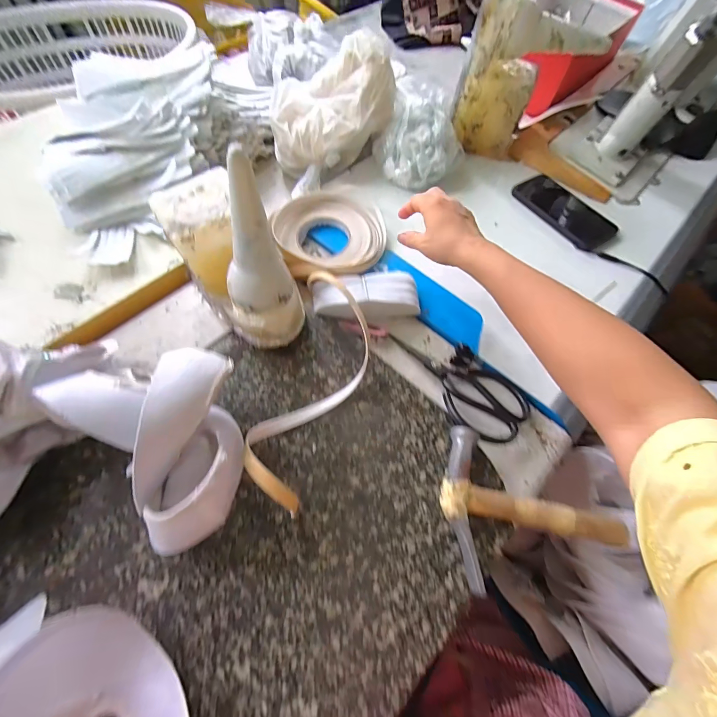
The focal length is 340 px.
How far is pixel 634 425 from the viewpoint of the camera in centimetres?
23.5

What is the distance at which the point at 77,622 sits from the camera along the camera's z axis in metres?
0.241

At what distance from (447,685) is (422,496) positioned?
217mm

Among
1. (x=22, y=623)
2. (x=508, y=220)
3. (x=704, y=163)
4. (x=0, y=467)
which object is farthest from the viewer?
(x=704, y=163)

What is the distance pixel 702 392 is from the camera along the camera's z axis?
228 mm

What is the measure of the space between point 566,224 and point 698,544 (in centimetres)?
74.9

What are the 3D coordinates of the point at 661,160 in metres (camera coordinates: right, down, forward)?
(0.573, -0.373, 0.644)

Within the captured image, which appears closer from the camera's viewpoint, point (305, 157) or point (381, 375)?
point (381, 375)

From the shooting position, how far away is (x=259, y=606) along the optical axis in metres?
0.296

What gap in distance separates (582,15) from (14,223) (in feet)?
3.912

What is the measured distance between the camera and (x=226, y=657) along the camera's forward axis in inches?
10.99

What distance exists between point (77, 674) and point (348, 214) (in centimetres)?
54.8

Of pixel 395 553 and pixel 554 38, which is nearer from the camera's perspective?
pixel 395 553

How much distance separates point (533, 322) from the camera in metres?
0.299

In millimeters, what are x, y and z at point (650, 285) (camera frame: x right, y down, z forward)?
(429, -108, 501)

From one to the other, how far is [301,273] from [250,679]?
16.13 inches

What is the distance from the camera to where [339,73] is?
1.805 feet

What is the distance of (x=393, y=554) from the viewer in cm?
31.9

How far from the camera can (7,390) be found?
10.74 inches

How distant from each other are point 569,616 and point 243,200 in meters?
0.599

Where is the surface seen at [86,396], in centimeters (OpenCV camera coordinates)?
(-21.8, 3.0, 27.3)

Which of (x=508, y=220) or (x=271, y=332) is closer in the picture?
(x=271, y=332)

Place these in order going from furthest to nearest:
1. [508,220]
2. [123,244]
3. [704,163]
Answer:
[704,163]
[508,220]
[123,244]
